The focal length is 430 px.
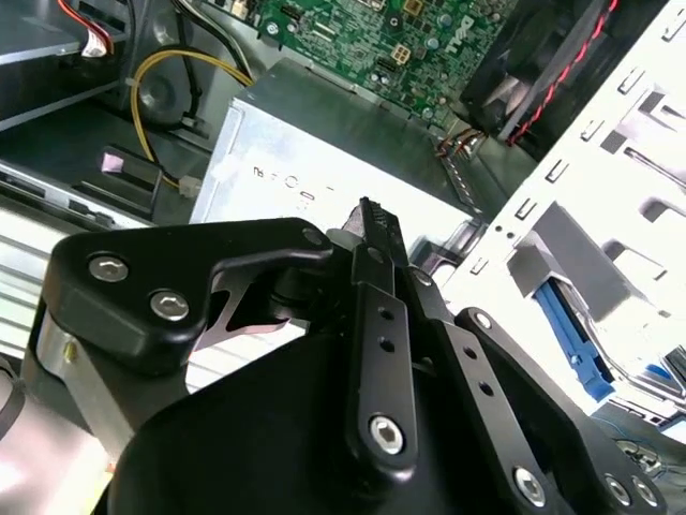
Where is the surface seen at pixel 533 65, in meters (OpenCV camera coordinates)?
(0.094, -0.092, 0.205)

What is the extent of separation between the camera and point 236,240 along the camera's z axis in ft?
0.324

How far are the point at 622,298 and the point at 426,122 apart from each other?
187 millimetres

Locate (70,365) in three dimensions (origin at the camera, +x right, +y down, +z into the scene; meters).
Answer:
(-0.049, 0.020, 0.076)

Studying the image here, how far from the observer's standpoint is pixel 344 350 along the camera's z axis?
8.5 cm

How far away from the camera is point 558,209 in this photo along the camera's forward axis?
37.1cm

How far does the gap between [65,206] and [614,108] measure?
0.861ft

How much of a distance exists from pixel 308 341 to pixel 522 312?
41.9 cm

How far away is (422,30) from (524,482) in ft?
1.002

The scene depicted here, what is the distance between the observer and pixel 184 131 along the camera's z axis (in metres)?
0.352

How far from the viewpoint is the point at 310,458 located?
6.3 cm

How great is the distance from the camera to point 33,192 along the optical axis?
0.214m

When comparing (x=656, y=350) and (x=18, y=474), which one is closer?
(x=18, y=474)

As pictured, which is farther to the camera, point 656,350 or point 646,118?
point 656,350

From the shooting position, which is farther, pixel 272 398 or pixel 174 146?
pixel 174 146

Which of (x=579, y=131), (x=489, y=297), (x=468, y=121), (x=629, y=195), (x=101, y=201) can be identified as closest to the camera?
(x=579, y=131)

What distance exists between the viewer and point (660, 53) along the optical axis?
163 mm

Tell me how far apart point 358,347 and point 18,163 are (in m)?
0.243

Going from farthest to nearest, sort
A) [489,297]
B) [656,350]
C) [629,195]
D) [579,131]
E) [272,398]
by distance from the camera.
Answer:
[656,350]
[489,297]
[629,195]
[579,131]
[272,398]

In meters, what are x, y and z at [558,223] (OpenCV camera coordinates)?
(0.187, -0.027, 0.363)

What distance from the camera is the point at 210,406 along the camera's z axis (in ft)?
0.210

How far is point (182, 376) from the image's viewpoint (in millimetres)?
76

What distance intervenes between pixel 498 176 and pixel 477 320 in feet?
0.527
